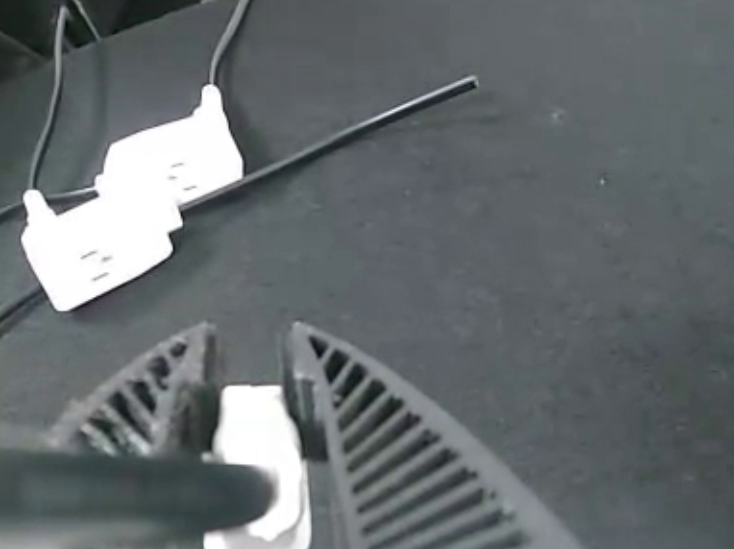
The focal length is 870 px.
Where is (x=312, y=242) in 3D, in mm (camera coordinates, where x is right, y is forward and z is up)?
(-20, 314, 11)

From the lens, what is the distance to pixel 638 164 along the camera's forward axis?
298 mm

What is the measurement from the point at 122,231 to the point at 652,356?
0.182 meters

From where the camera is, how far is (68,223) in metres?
0.311

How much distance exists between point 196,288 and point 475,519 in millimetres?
233

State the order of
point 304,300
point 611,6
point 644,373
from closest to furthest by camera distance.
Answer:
point 644,373 < point 304,300 < point 611,6

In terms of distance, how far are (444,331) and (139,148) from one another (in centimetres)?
14.1

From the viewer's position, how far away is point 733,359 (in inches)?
9.83

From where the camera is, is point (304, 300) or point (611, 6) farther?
point (611, 6)

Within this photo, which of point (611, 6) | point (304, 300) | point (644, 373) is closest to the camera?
point (644, 373)

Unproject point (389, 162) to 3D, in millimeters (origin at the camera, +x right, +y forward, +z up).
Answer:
(8, 328, 42)

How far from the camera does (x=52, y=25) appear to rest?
490 millimetres

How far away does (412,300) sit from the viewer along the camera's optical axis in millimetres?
288

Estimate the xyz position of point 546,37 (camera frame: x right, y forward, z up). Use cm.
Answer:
(7.1, 34.8, 9.4)

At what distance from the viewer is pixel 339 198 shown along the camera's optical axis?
324mm

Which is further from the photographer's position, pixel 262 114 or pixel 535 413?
pixel 262 114

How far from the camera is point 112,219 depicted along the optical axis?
311 millimetres

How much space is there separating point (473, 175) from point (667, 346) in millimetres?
93

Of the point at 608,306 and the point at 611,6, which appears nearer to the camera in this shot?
the point at 608,306

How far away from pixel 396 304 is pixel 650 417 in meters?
0.085

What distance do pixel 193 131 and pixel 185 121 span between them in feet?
0.036

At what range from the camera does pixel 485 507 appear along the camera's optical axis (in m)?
0.095

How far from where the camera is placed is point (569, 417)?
25.2cm
